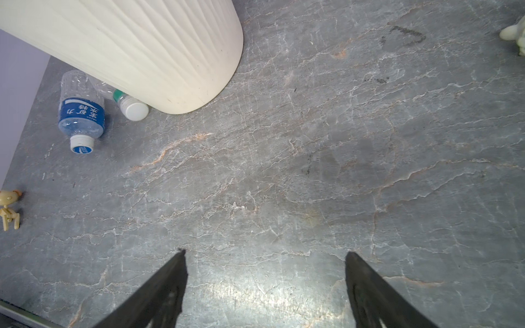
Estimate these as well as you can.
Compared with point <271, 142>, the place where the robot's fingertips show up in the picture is lower.
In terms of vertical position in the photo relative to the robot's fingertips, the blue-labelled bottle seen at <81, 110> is further up.
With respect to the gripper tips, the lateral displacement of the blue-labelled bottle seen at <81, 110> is 32.7 cm to the left.
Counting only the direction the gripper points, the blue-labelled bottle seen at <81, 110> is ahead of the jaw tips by 27.2 cm.
